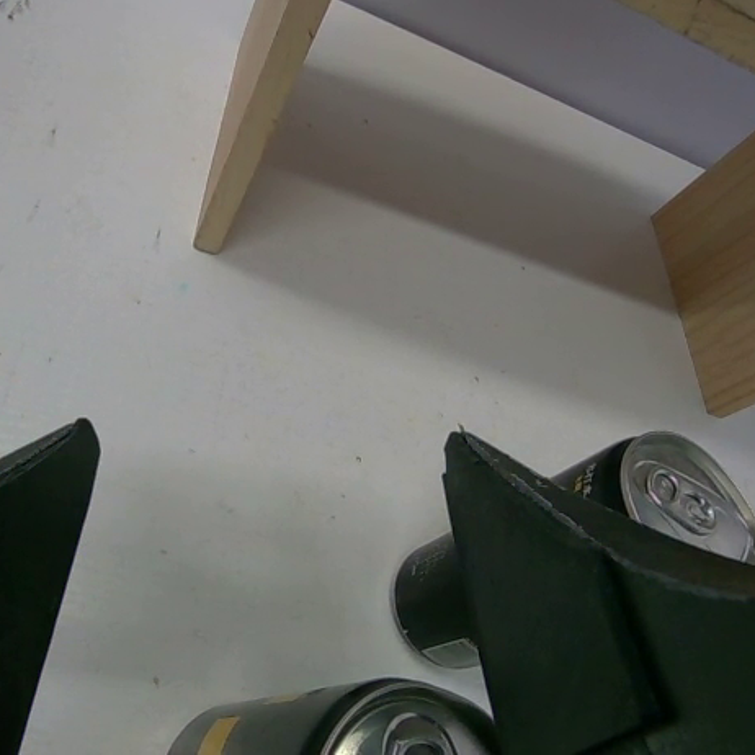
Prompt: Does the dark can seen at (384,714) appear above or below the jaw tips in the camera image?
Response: below

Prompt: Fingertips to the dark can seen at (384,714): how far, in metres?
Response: 0.064 m

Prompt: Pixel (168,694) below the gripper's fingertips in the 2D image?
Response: yes

